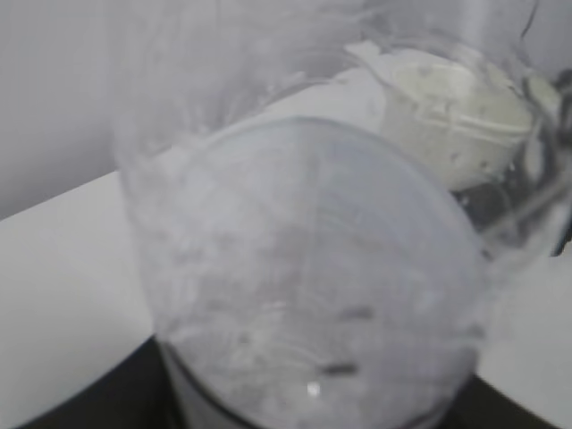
the spot at pixel (12,298) z-depth - 25 cm
range to the spot at pixel (158,360) - 8 cm
the spot at pixel (40,178) camera distance - 34 cm
camera-nearest of the spot at pixel (19,114) and the spot at pixel (88,315) - The spot at pixel (88,315)
